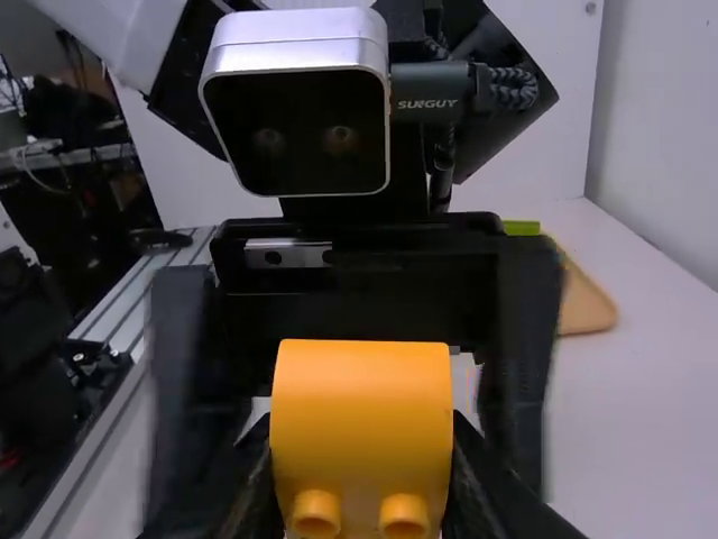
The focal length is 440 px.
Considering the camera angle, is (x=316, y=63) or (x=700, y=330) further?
(x=700, y=330)

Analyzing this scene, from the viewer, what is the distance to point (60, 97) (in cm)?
146.7

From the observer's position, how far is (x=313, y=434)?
0.075 m

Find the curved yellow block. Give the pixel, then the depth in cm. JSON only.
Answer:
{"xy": [361, 405], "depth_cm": 7.5}

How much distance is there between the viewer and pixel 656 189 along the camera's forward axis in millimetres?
626

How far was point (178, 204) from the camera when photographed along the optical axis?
0.798m

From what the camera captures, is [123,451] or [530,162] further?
[530,162]

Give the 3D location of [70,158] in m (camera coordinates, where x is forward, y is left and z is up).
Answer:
(1.537, 1.024, 0.408)

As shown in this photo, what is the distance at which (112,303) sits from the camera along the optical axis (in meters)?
0.659

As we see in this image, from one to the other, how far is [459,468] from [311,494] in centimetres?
2.6

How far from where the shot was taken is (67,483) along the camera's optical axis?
375 mm

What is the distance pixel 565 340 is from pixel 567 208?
1.260ft

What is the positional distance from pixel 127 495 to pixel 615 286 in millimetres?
578

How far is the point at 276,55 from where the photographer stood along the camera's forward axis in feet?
0.291

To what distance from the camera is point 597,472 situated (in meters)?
0.338

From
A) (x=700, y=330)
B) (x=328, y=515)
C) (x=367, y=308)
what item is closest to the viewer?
(x=328, y=515)

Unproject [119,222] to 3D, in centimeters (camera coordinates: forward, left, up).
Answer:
(165.7, 91.3, 19.6)

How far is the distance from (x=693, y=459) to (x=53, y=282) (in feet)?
1.711
